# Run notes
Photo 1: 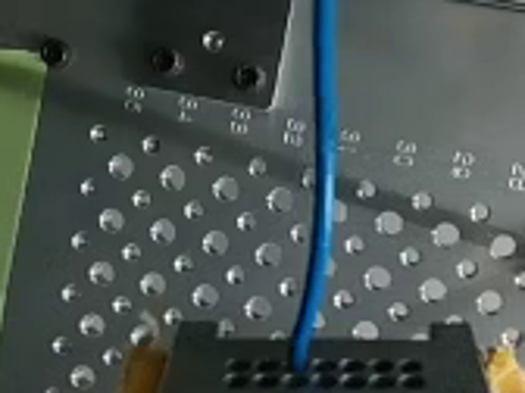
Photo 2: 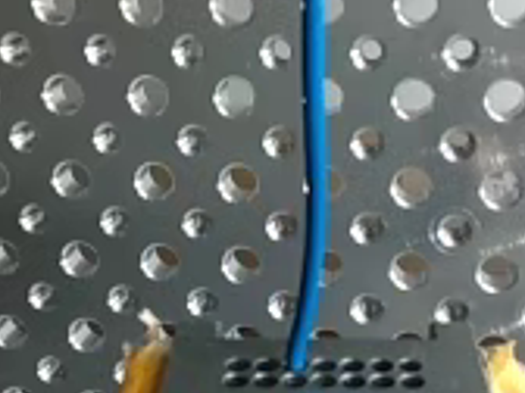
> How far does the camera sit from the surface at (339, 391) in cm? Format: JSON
{"result_cm": 11.4}
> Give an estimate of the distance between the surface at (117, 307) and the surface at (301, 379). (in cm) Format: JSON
{"result_cm": 12.3}
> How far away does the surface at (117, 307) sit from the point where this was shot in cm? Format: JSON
{"result_cm": 23.4}
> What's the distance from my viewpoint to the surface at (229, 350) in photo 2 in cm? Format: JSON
{"result_cm": 12.3}
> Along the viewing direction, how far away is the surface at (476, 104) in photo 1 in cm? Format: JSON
{"result_cm": 32.0}
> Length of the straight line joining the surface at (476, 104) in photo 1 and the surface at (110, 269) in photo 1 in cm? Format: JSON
{"result_cm": 14.5}
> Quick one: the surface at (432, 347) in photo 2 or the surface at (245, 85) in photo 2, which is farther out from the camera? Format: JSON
{"result": "surface at (245, 85) in photo 2"}
